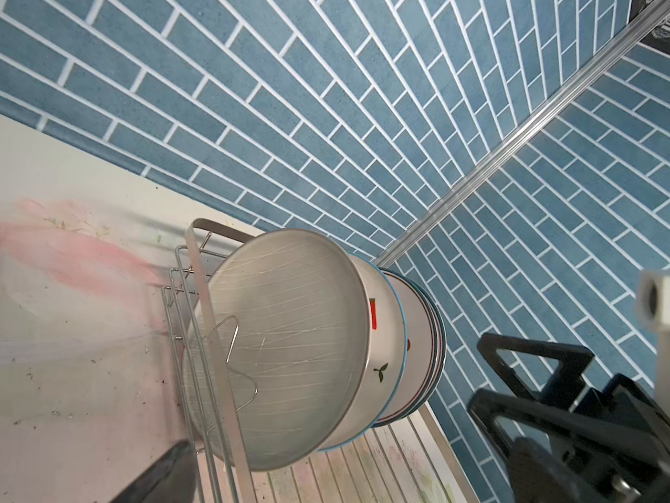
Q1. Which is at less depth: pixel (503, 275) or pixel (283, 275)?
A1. Pixel (283, 275)

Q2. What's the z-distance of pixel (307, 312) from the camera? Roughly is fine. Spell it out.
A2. Thirty centimetres

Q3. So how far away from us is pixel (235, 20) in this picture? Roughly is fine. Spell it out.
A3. Forty-five centimetres

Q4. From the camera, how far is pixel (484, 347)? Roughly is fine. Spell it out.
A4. Twenty-six centimetres

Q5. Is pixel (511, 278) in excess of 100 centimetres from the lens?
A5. No

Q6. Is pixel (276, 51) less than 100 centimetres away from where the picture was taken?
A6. Yes

